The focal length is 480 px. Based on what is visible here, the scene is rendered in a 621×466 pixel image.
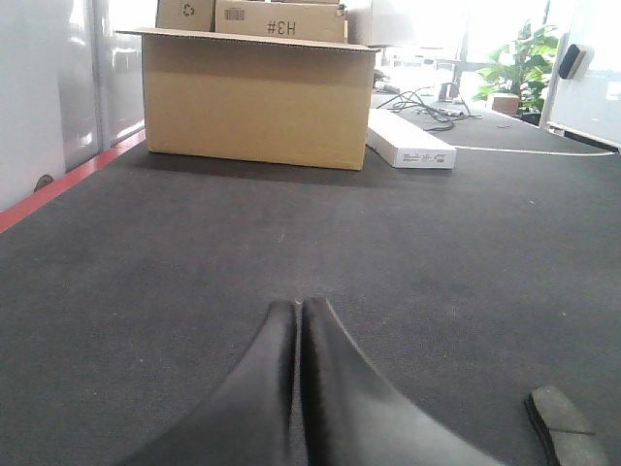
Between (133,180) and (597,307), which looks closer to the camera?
(597,307)

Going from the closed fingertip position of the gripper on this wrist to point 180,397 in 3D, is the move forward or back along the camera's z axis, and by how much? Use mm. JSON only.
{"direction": "forward", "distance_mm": 229}

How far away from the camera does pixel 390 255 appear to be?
0.609 m

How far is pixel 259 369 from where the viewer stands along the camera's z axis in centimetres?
8.4

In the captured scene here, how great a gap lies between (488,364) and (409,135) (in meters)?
0.830

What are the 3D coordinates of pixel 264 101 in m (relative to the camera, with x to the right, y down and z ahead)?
(-0.064, -0.222, 0.952)

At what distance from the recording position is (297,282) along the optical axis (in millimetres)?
525

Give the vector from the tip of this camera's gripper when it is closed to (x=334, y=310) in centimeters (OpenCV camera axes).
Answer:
(3.7, 6.7, 35.5)

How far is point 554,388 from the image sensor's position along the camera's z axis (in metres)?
0.369

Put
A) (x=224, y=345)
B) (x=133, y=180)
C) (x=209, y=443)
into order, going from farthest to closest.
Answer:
(x=133, y=180)
(x=224, y=345)
(x=209, y=443)

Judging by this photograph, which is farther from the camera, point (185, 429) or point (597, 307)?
point (597, 307)

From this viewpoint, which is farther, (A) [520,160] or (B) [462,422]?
(A) [520,160]

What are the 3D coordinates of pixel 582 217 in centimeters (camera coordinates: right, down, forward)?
(48.1, 0.8, 80.9)

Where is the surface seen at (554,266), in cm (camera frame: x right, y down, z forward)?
(32.9, 6.8, 61.3)

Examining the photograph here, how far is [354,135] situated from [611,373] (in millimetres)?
649

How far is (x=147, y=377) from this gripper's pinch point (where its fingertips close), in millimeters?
288

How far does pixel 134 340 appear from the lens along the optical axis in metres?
0.409

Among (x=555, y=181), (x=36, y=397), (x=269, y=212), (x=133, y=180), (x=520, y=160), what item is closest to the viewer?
(x=36, y=397)

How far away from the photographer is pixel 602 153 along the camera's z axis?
52.95 inches

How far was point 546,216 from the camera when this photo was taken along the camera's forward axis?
0.807 meters

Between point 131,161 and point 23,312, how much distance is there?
545 millimetres

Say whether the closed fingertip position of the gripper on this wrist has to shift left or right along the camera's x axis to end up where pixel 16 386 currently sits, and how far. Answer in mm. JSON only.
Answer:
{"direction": "left", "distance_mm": 203}

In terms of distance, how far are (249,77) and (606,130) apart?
3.779 ft

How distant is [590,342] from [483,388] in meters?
0.150

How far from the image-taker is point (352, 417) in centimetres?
7.0

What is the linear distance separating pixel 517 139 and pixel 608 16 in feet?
1.509

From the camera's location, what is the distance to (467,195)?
0.889 m
